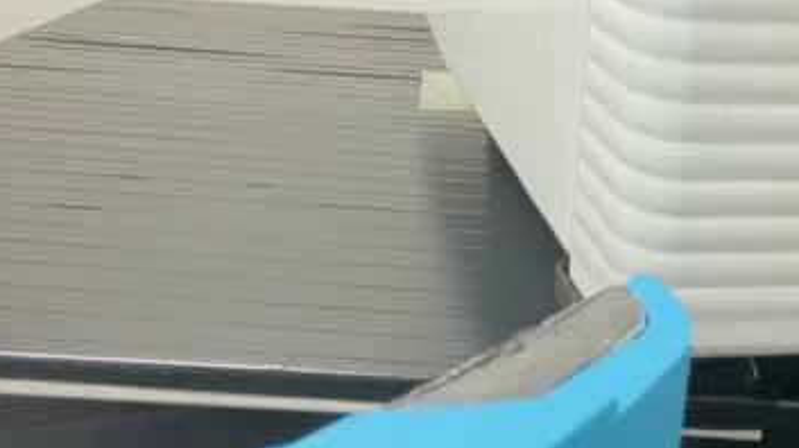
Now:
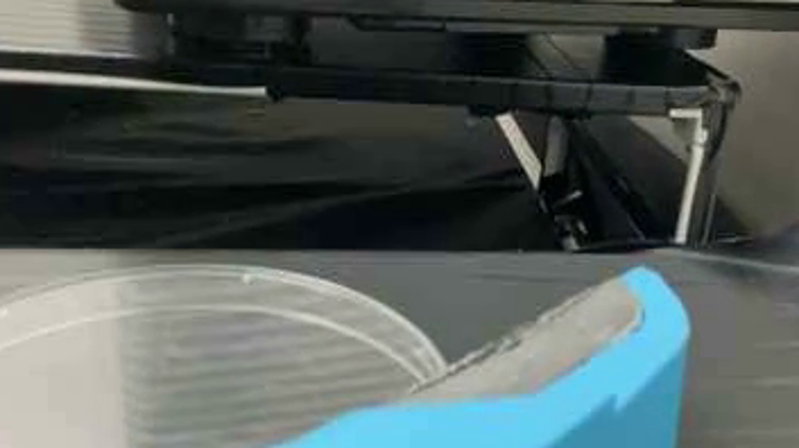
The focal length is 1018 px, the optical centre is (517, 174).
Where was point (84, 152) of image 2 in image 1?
hidden
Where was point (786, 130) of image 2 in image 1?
out of view
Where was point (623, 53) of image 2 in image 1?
out of view
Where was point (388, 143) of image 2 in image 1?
hidden
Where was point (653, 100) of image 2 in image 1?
out of view
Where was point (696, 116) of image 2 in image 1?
out of view
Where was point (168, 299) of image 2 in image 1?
out of view
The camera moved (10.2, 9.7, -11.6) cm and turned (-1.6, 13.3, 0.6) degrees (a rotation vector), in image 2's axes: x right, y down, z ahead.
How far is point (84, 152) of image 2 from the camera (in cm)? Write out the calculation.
Same point in image 1: hidden, so can't triangulate
Estimated depth ≈ 74.5 cm
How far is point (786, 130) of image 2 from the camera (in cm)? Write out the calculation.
Same point in image 1: out of view, so can't triangulate
Estimated depth ≈ 54.4 cm
